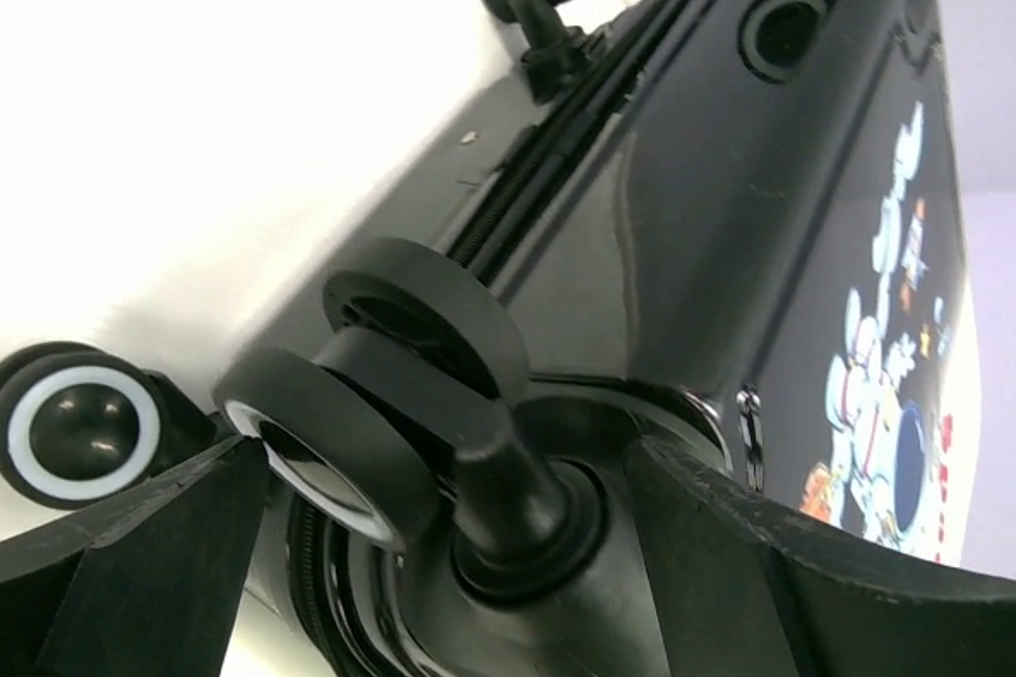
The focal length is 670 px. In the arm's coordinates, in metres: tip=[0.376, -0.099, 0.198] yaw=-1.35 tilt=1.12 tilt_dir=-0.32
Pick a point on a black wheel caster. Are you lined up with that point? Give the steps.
Black wheel caster: at (69, 417)
Spot straight below the gripper: (436, 443)
Gap right in the image ~ -0.027 m
Gap up in the image ~ -0.002 m
Image right, in the arm's axes = (cos(yaw), sin(yaw)) = (cos(-1.35), sin(-1.35)) = (0.219, -0.976)
Image up, in the arm's axes = (-sin(yaw), cos(yaw)) = (0.976, 0.219)
Move = gap right * image right + gap up * image up = -0.027 * (0.219, -0.976) + (-0.002) * (0.976, 0.219) = (-0.008, 0.026) m
Goal = tip + move = (0.376, -0.099) + (-0.008, 0.026) = (0.368, -0.073) m
Distance to move = sqrt((-0.008)**2 + 0.026**2) = 0.027 m
Lined up (within 0.02 m)? 0.027 >= 0.02, so no
